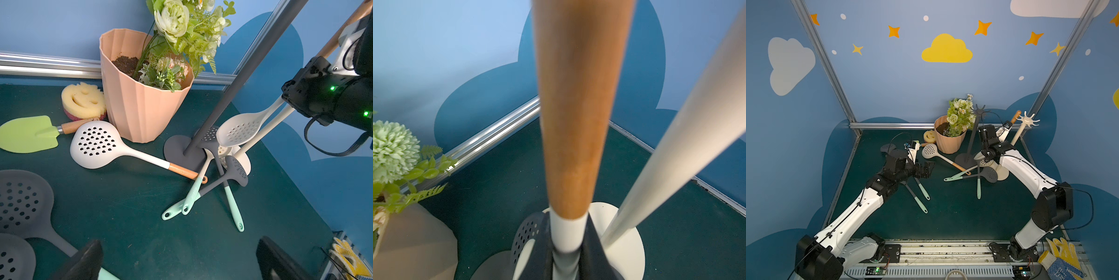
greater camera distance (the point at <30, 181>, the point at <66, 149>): the point at <66, 149>
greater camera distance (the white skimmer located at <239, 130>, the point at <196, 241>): the white skimmer located at <239, 130>
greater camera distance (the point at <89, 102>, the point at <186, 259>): the point at <89, 102>
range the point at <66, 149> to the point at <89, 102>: 115mm
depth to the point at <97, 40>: 385mm
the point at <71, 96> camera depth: 358mm
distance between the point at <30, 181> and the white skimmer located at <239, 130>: 418mm
